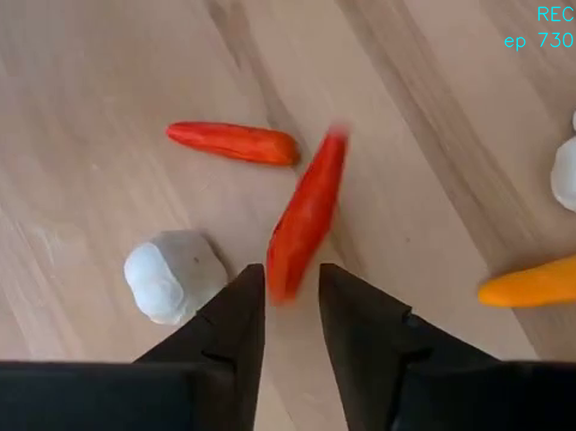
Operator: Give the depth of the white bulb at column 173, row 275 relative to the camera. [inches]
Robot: 5.1
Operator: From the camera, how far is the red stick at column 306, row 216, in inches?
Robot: 5.7
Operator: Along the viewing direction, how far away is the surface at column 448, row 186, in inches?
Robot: 6.0
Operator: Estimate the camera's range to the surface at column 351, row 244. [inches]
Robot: 6.0
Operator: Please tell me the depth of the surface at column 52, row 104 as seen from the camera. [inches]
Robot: 6.5
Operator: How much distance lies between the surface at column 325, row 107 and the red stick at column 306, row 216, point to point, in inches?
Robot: 1.8
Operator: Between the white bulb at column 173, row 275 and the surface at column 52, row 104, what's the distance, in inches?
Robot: 4.0
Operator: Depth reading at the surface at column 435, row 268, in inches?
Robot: 5.9
